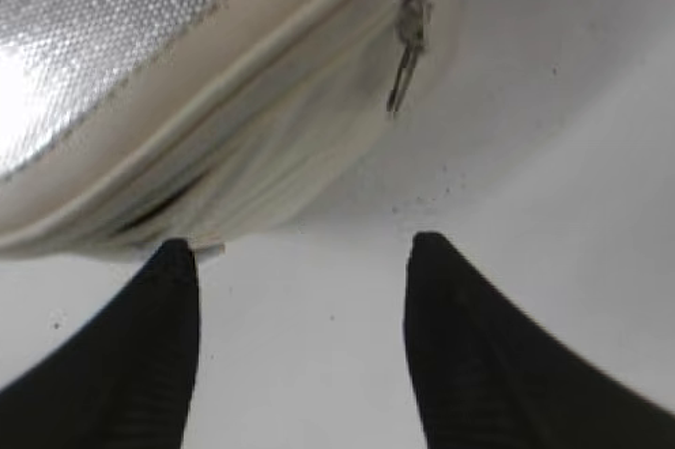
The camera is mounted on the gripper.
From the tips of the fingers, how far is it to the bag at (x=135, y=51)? Roughly 51 millimetres.
